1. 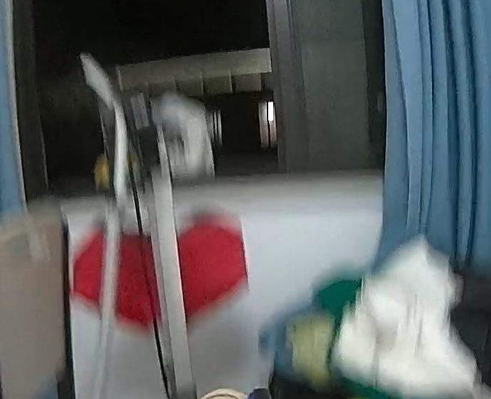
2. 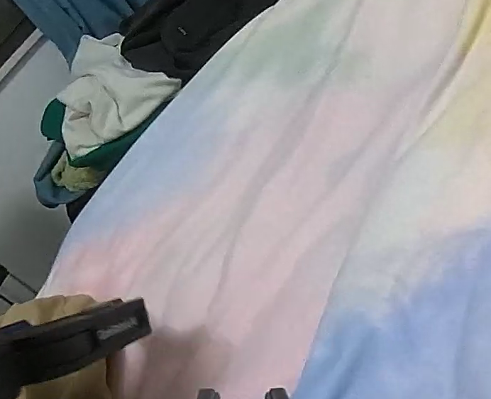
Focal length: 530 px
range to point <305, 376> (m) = 0.21
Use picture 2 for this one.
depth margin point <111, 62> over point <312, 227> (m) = 0.86
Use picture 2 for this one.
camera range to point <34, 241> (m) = 1.54
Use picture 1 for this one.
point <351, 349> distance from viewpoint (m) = 0.99
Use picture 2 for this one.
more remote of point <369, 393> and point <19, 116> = point <19, 116>
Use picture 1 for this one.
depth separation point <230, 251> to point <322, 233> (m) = 0.29
